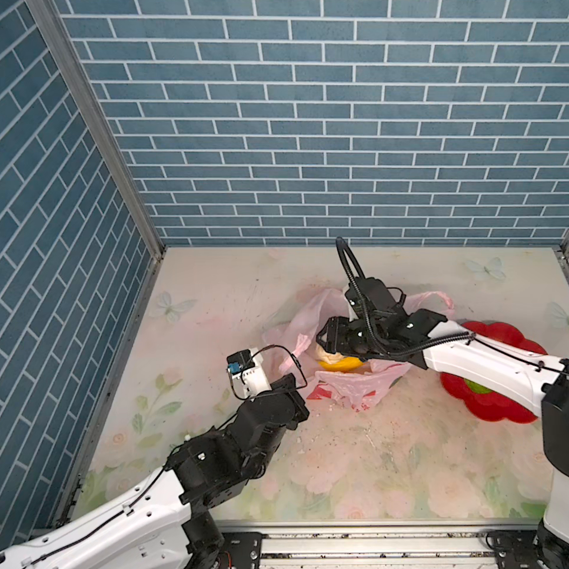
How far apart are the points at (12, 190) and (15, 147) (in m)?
0.07
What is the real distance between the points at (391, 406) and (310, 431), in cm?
17.9
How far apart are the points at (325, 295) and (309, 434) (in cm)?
29.0
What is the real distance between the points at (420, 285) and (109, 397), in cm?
80.0
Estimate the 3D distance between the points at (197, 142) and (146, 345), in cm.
49.6
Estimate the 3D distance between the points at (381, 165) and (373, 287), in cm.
50.3
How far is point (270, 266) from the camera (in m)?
1.21
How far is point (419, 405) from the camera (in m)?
0.93
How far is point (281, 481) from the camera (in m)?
0.84
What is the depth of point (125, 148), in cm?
102.6
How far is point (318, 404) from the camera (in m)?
0.93
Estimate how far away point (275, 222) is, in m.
1.21
